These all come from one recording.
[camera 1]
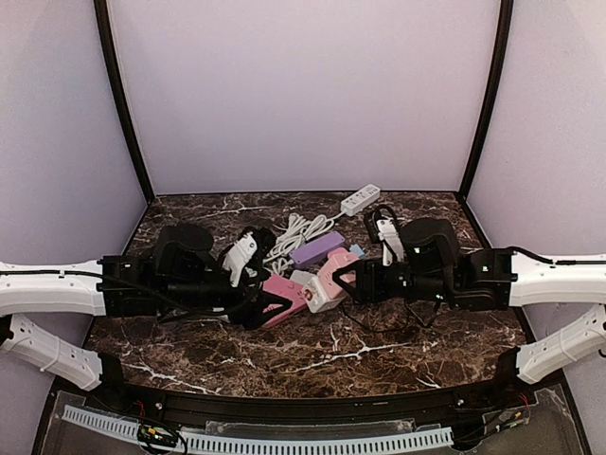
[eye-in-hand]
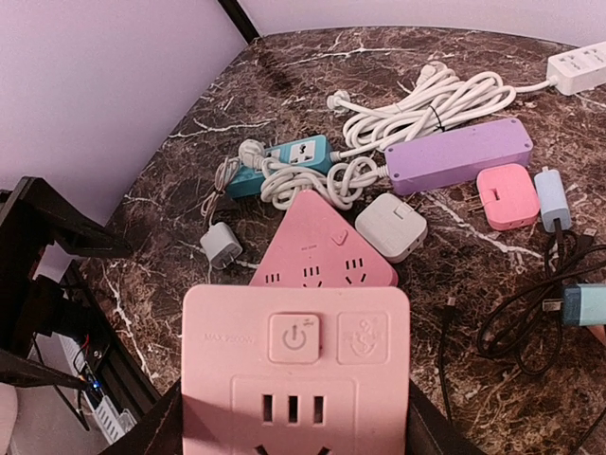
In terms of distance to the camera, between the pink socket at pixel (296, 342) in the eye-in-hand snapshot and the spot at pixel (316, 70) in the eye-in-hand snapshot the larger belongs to the spot at pixel (316, 70) in the eye-in-hand snapshot.
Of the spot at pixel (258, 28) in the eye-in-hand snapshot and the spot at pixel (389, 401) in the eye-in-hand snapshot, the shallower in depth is the spot at pixel (389, 401) in the eye-in-hand snapshot.
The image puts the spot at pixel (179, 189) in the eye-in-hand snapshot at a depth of 53.4 centimetres.
